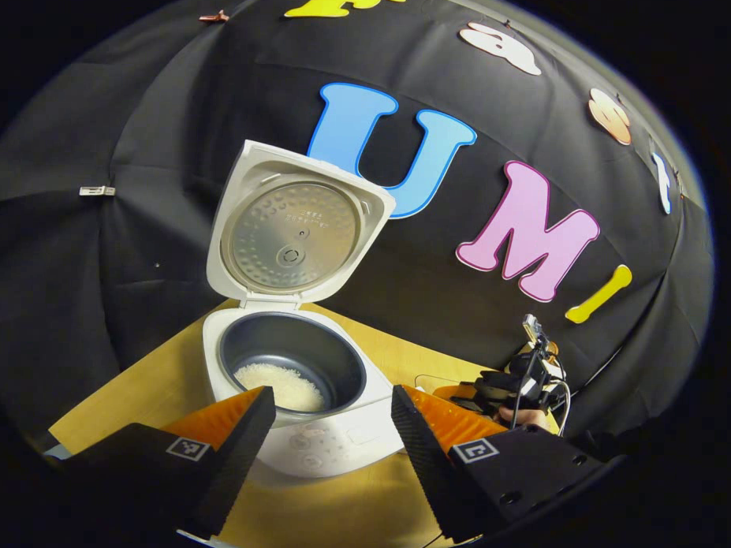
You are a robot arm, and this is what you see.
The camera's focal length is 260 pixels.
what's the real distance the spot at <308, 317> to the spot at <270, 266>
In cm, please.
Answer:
12.8 cm
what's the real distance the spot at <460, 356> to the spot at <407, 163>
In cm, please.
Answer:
66.8 cm
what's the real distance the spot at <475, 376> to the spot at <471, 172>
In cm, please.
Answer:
67.4 cm
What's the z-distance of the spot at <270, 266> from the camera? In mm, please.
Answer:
346 mm
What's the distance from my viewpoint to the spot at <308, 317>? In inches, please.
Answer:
16.5 in
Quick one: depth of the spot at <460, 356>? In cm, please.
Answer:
75.7 cm
